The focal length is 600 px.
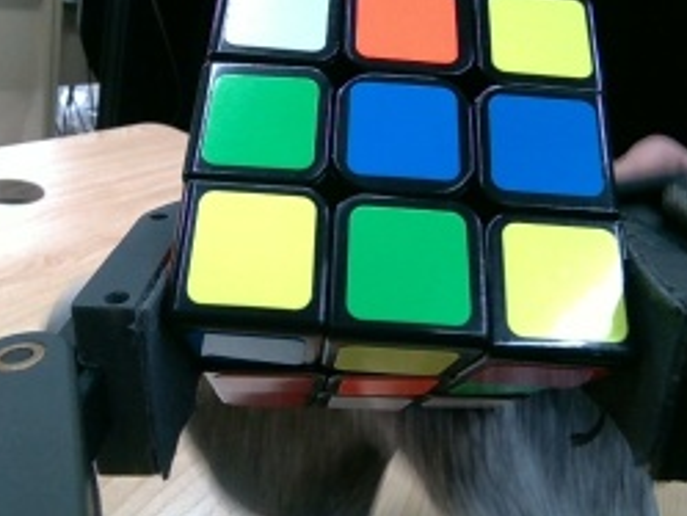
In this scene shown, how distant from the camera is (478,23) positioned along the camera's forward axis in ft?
0.294

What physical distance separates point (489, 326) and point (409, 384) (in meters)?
0.023

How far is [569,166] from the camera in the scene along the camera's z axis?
8.3 cm

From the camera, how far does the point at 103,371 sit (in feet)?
0.245

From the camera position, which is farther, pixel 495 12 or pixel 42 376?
pixel 495 12

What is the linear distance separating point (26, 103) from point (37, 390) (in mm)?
1953

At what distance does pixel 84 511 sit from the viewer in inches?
1.97

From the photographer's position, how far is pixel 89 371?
74 mm

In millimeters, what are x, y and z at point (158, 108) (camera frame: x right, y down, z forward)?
(-472, -381, 1496)

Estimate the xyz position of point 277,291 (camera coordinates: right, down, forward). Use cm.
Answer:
(-0.9, 0.4, 7.7)

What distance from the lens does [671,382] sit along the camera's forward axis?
0.242 ft

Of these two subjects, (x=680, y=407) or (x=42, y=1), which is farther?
(x=42, y=1)

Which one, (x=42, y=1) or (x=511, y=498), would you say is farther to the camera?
(x=42, y=1)

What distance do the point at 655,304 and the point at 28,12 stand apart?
1.905 meters

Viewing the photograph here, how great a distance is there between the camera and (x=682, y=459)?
0.079 meters

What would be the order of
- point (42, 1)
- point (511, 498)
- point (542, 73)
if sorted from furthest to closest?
point (42, 1)
point (511, 498)
point (542, 73)

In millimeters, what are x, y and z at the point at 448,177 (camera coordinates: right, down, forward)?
(14, -11, 82)

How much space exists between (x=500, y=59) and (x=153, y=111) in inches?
60.46

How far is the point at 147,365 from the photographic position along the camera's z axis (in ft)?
0.245

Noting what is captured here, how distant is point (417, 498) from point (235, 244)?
240 millimetres

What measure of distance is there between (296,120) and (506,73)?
3.1 cm

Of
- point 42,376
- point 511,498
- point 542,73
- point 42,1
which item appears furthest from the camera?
point 42,1

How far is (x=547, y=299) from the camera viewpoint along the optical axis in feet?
0.257
